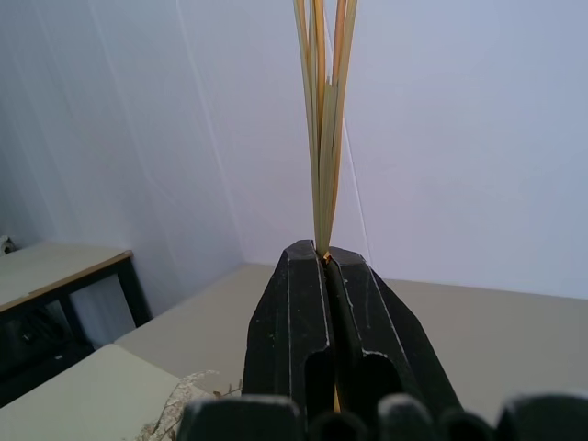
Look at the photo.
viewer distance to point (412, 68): 0.575 m
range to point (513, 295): 0.610 m
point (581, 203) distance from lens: 0.493 m
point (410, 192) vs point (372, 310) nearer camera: point (372, 310)
